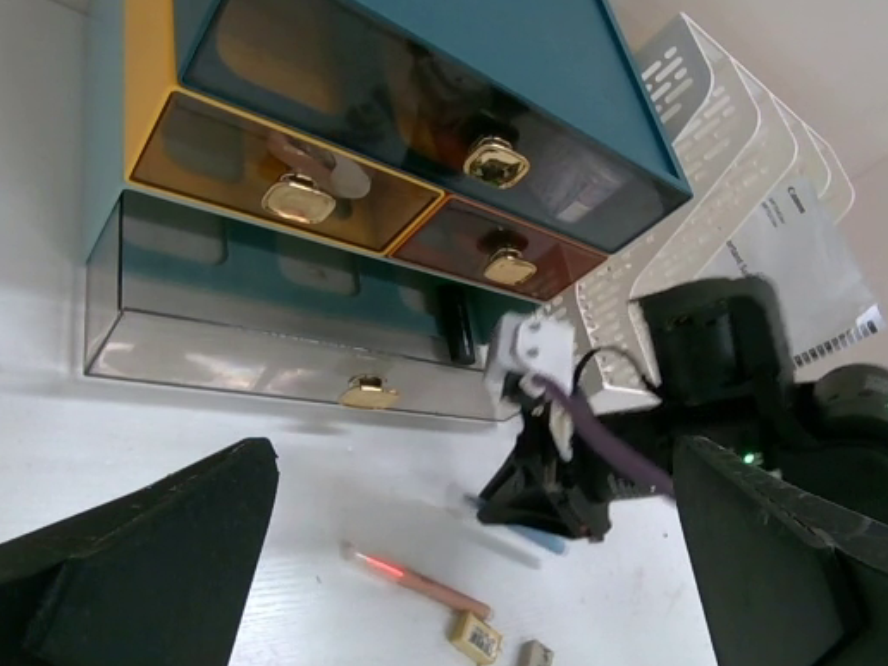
Vertical direction in the photo, the pulled-out bottom drawer seen at (205, 300) to the pale eraser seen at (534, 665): down.
To sit at the horizontal centre of the frame, the pulled-out bottom drawer seen at (205, 300) should move right.
The correct sideways move for the gripper to avoid the pale eraser is to the left.
The gold handle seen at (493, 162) sits, compared with the pulled-out bottom drawer seen at (205, 300), to the right in the photo.
Vertical direction of the pale eraser from the gold handle in the frame: down
